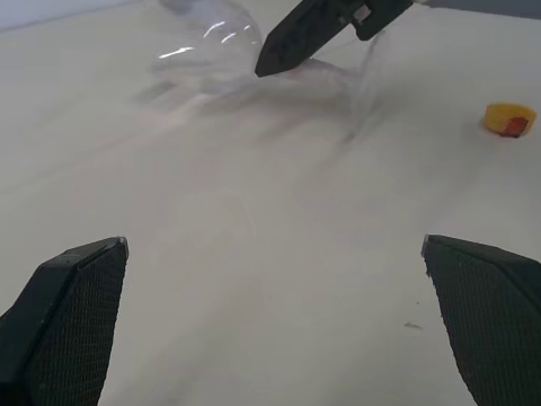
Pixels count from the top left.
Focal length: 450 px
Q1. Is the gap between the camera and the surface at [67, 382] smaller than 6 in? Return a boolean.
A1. true

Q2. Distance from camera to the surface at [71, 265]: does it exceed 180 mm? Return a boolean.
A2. false

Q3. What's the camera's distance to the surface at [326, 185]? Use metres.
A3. Depth: 0.264 m.

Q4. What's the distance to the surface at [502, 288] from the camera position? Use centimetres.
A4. 7.6 cm.

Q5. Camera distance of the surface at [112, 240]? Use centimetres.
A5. Close to 9.6 cm.

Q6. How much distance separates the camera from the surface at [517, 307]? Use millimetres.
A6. Estimated at 72 mm.

